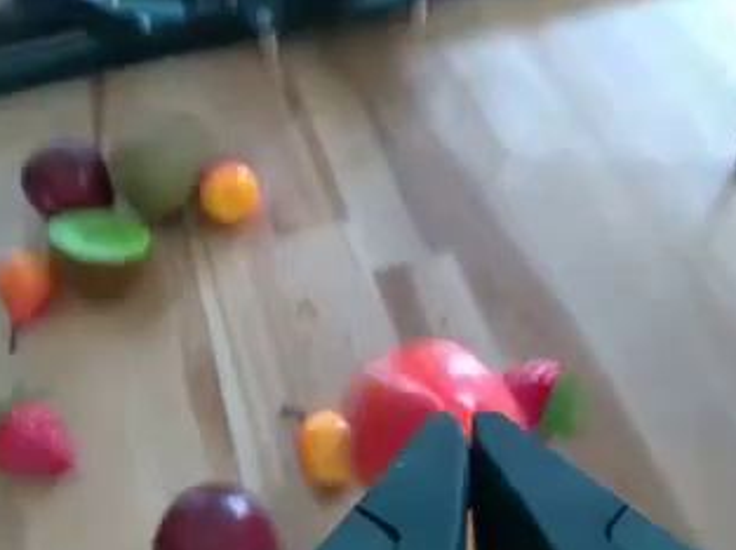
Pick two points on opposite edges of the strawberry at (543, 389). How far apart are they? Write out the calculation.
Real size ≈ 3.5 cm
Edge pixels: (527, 363), (570, 434)
Apparent size = √((570 − 527)² + (434 − 363)²) = 83 px
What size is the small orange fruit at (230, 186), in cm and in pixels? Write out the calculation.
Real size ≈ 3.4 cm
Edge pixels: (230, 161), (230, 224)
Apparent size = 224 − 161 = 63 px
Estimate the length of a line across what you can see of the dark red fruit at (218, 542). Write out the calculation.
Real size ≈ 4.6 cm
Edge pixels: (154, 542), (276, 542)
Apparent size = 276 − 154 = 122 px
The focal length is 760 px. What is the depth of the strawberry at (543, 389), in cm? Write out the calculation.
Depth = focal length × real size / apparent size = 760 × 3.5 / 83 = 32.0 cm
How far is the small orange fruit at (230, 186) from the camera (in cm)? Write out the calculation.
Depth = focal length × real size / apparent size = 760 × 3.4 / 63 = 41.0 cm
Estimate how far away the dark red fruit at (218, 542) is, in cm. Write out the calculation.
Depth = focal length × real size / apparent size = 760 × 4.6 / 122 = 28.7 cm
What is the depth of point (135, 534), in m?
0.325
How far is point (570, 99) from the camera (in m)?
0.473
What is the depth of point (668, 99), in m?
0.469
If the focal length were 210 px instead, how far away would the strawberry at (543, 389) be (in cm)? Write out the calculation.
Depth = focal length × real size / apparent size = 210 × 3.5 / 83 = 8.9 cm
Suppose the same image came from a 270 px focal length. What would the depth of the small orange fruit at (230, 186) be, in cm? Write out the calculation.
Depth = focal length × real size / apparent size = 270 × 3.4 / 63 = 14.6 cm
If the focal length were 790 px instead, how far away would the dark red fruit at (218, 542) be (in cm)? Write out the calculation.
Depth = focal length × real size / apparent size = 790 × 4.6 / 122 = 29.8 cm
